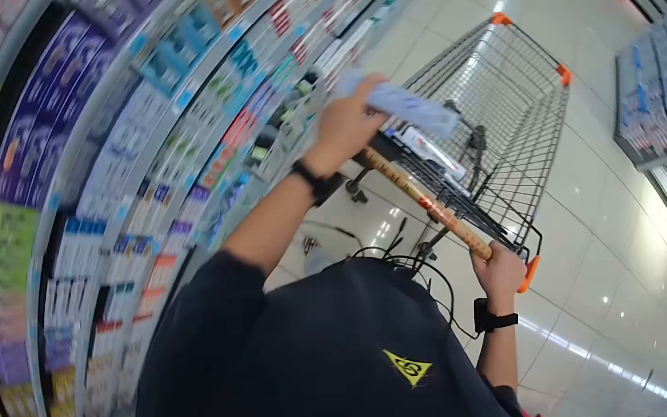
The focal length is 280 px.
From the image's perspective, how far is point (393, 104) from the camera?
0.402 metres

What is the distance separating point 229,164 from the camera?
43.84 inches

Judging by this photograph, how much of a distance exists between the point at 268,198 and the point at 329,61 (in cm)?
109.8

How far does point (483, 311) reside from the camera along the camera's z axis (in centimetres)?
46.6

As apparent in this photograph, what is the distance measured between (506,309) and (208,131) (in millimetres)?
953

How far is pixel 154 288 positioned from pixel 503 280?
122.5 cm

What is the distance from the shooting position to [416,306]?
497 mm

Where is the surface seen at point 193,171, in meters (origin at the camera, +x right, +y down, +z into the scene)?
(-0.487, -0.122, 0.892)

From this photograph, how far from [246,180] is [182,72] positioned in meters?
0.620

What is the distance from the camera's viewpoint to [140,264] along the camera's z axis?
81.5 cm

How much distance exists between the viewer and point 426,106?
38.9cm

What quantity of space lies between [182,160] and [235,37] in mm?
416

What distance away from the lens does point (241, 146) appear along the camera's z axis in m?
1.115

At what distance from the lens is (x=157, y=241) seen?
2.867 ft

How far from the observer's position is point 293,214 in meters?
0.390

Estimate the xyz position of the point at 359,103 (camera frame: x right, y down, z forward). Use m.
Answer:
(0.036, -0.151, 0.390)

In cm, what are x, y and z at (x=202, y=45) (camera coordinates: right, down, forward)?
(-35.8, -42.6, 60.5)
